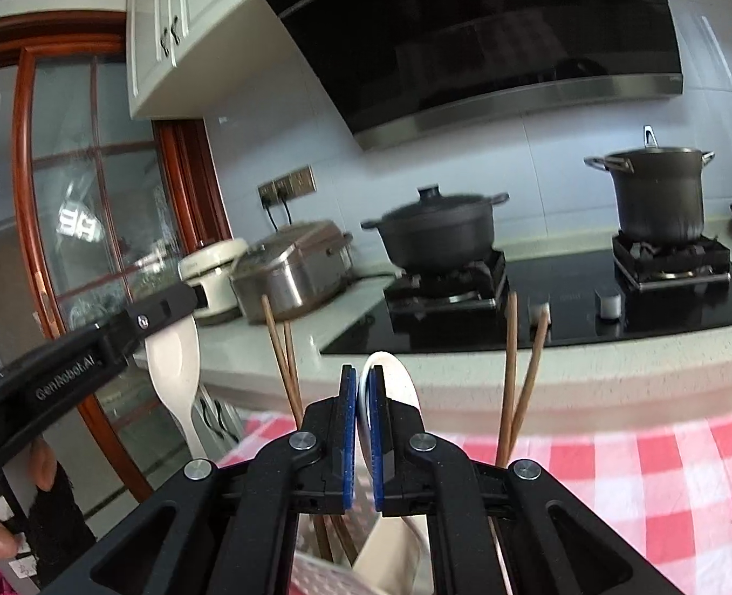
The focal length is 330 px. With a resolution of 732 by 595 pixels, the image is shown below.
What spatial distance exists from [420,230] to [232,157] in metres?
1.006

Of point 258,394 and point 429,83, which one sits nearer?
point 258,394

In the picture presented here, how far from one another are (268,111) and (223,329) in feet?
2.561

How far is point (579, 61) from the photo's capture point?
0.479 m

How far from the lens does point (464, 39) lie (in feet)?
1.772

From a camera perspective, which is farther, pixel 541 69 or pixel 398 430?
pixel 541 69

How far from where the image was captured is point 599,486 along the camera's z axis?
240 millimetres

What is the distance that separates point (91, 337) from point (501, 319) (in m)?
0.503

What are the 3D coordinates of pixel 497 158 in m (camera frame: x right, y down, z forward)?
(0.349, -0.367, 0.778)

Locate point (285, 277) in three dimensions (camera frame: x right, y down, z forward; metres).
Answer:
(-0.192, -0.047, 0.773)

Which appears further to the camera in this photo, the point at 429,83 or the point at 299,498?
the point at 429,83

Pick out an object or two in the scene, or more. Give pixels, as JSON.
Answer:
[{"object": "perforated white plastic basket", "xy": [327, 586]}]

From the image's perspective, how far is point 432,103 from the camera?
0.691 m

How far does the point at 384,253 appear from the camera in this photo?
3.403ft

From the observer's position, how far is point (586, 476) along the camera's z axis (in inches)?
10.33

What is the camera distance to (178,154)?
3.901 feet

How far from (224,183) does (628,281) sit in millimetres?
1409

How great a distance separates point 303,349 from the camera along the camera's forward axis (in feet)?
1.966
